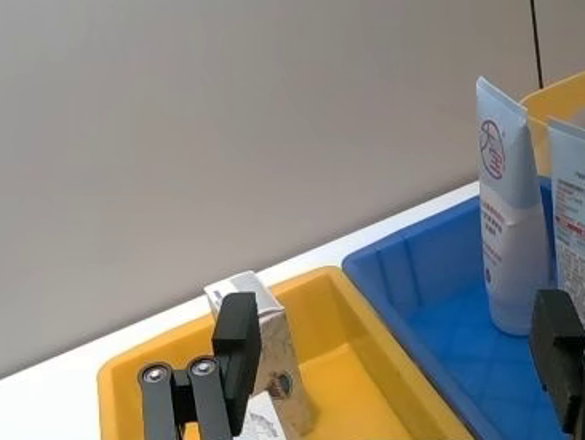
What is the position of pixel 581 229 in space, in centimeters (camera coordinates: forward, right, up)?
(31.1, 15.0, -0.5)

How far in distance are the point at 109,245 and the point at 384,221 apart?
0.268m

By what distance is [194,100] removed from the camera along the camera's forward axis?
0.546 meters

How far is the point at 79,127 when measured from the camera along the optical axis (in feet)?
1.710

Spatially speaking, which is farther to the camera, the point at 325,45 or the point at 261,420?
the point at 325,45

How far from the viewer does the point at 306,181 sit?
2.020 feet

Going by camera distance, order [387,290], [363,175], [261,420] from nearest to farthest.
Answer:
[261,420]
[387,290]
[363,175]

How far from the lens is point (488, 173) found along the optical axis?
1.317 ft

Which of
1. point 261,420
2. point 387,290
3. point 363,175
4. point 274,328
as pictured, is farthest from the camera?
point 363,175

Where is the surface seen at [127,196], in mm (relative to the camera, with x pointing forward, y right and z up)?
(556, -139, 20)

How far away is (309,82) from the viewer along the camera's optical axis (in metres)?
0.577

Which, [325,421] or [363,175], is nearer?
[325,421]

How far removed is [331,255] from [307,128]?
0.408 ft

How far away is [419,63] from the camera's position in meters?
0.598

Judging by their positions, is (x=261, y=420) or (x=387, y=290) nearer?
(x=261, y=420)

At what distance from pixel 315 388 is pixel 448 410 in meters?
0.168

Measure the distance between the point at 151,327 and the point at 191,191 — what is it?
130mm

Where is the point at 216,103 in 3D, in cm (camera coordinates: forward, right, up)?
(55.5, -6.4, 10.0)

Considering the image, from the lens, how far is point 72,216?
545 millimetres

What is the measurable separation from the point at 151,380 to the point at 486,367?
326 millimetres

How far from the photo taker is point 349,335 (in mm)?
475

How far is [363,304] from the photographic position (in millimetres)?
420

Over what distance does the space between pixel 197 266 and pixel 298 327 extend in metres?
0.160
